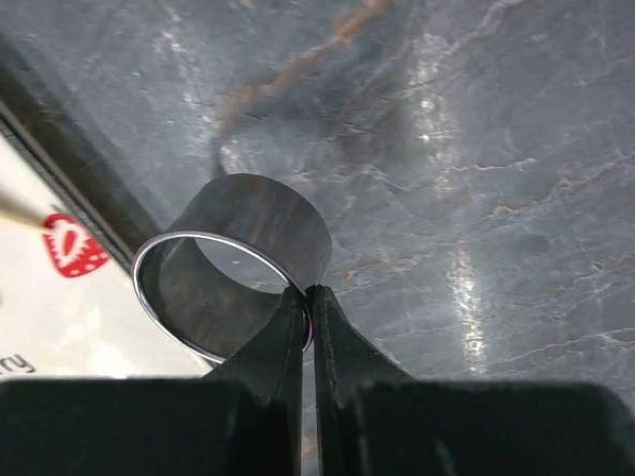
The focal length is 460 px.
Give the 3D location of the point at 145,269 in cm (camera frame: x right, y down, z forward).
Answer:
(-5.5, 1.0, 14.6)

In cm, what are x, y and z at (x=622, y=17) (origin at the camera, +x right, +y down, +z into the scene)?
(8.9, -6.4, 13.4)

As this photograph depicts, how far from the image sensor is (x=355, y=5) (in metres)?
0.138

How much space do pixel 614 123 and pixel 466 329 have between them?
0.109 meters

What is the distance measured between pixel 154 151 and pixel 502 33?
0.127m

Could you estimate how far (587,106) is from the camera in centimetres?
15.1

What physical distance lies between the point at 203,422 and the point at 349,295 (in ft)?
0.598

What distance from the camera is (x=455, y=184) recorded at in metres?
0.172

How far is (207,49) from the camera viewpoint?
0.150 metres

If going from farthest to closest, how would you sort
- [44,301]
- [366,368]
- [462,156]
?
[44,301]
[462,156]
[366,368]

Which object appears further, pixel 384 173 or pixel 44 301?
pixel 44 301

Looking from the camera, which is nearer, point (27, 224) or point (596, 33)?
point (596, 33)

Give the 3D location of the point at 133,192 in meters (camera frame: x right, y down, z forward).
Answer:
(-0.075, -0.019, 0.187)

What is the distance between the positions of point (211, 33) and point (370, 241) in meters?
0.099

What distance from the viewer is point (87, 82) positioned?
0.525 feet

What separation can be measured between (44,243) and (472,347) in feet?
0.679

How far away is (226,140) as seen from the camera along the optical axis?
170mm

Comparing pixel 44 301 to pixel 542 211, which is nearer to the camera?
pixel 542 211

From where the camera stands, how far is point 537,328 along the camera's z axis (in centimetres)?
21.5

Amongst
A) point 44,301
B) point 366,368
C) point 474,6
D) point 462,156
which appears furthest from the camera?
point 44,301

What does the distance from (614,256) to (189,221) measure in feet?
0.548

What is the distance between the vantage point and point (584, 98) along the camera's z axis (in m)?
0.149

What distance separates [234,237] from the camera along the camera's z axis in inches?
5.15
